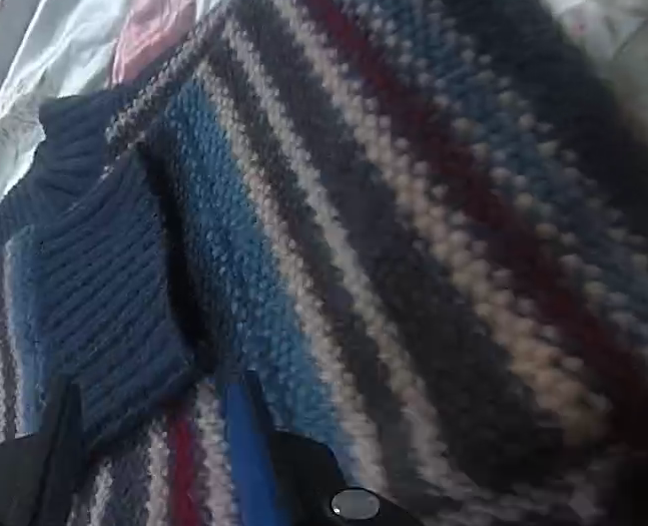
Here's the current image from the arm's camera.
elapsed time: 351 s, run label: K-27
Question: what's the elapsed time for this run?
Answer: The elapsed time is 351 s.

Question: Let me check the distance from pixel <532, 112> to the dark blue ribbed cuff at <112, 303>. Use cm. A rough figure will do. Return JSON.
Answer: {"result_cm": 15}

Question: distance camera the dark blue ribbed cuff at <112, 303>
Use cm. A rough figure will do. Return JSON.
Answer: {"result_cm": 20}

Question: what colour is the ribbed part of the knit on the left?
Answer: It's dark blue.

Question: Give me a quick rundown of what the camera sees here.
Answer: A striped knit garment fills most of the view, with a ribbed section folded over on the left. Pale fabric shows behind it along the top, and dark gripper parts with a bit of blue poke in from the bottom edge.

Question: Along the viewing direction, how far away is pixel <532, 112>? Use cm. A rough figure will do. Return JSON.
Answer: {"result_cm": 12}

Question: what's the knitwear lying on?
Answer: Pale, rumpled fabric

